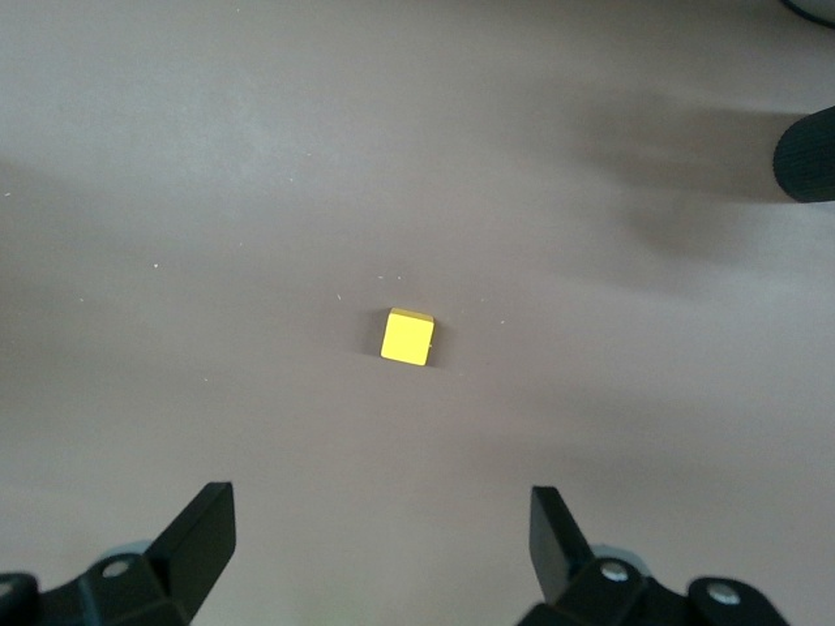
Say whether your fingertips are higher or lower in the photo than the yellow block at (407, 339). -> Lower.
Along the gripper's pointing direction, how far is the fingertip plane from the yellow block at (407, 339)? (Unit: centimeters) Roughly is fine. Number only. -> 40
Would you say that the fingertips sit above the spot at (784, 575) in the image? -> Yes.
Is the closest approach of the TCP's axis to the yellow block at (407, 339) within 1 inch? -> Yes.
